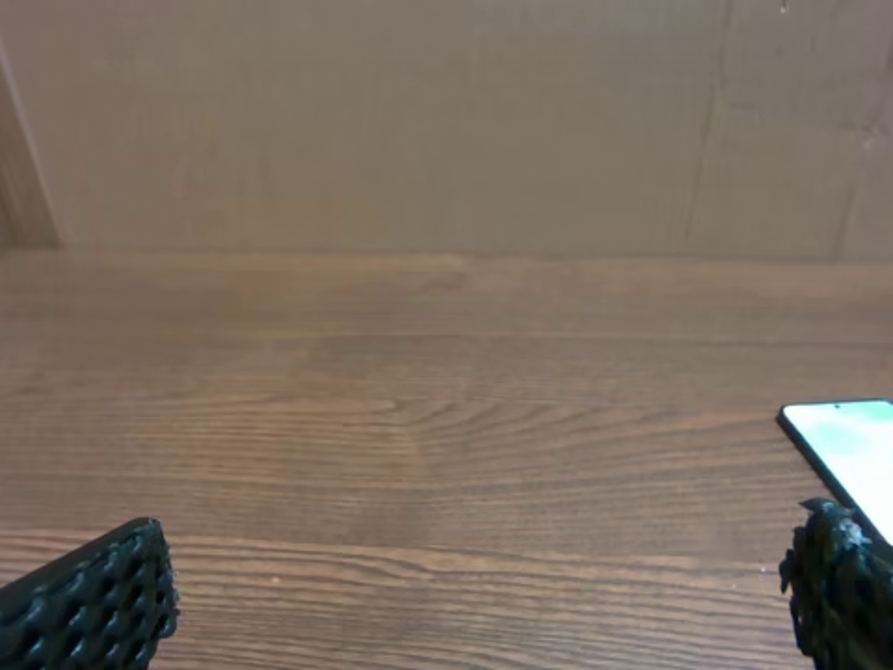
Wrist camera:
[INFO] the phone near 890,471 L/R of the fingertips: Right.
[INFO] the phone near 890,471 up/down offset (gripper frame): Down by 5.4 in.
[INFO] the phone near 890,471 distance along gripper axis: 7.5 in.
